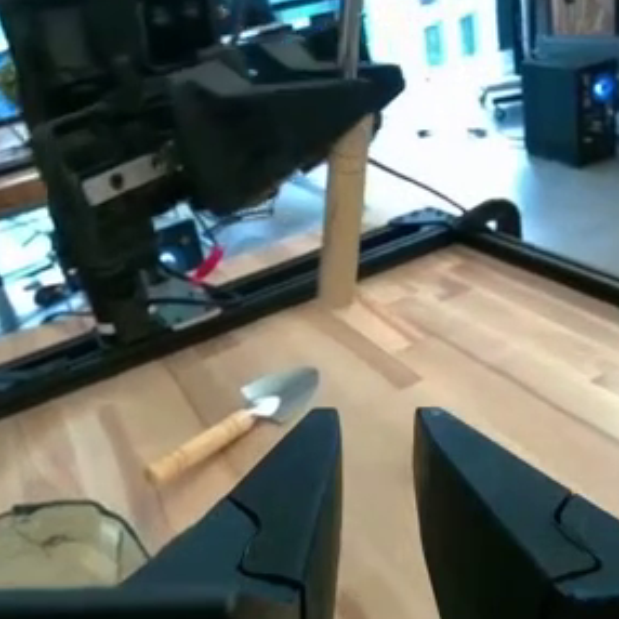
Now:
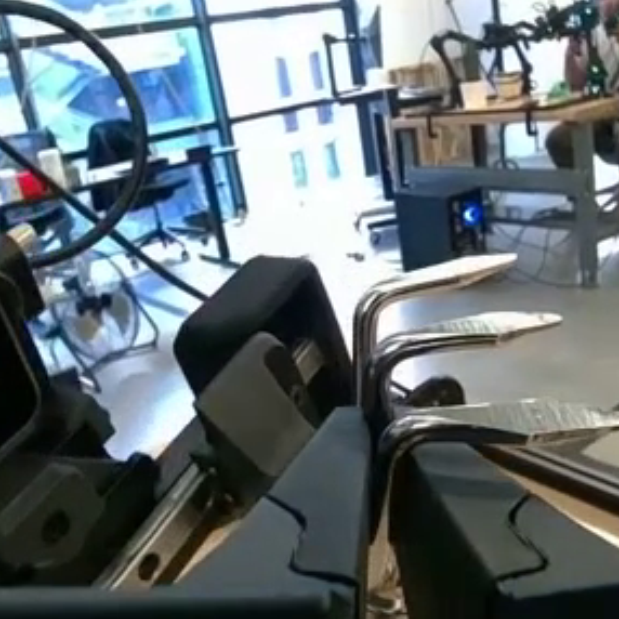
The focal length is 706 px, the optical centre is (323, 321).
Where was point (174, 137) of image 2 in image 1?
[301, 5]
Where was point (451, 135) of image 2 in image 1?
[596, 3]
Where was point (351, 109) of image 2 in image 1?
out of view
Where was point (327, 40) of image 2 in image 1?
out of view
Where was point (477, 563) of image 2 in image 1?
on the gripper
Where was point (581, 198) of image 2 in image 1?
out of view
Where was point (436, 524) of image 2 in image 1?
on the gripper
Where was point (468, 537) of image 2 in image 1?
on the gripper
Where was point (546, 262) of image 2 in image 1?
out of view
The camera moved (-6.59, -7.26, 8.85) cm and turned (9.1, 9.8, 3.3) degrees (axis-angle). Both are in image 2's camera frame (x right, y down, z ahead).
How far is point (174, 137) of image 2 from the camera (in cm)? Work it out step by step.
Match in image 1: (301, 5)
Lens distortion: small
Corrected for the turn = (301, 5) rotated by (-9.1, -9.8, -3.3) degrees = (168, 132)
Disparity in x = 168 − 174 = -6 px, too small to triangulate
Estimated depth ≈ 497.0 cm
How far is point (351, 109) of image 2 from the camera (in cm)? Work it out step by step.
Match in image 1: out of view, so can't triangulate
Estimated depth ≈ 509.5 cm
